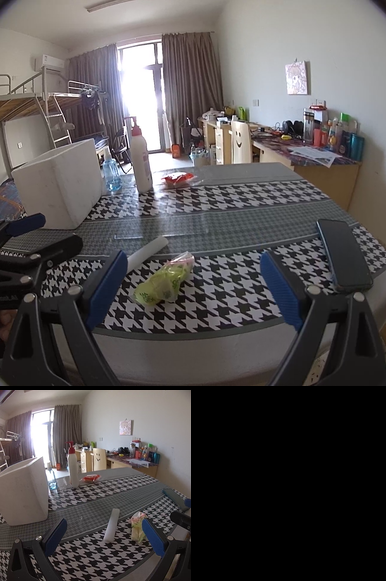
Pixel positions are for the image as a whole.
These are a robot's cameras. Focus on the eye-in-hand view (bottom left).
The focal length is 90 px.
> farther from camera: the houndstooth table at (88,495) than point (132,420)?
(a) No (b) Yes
a
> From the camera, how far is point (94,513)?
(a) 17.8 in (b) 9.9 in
b
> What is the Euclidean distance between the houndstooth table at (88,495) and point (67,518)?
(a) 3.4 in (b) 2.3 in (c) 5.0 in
c
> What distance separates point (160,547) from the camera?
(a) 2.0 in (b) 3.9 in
a
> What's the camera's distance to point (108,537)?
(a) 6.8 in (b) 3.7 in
a
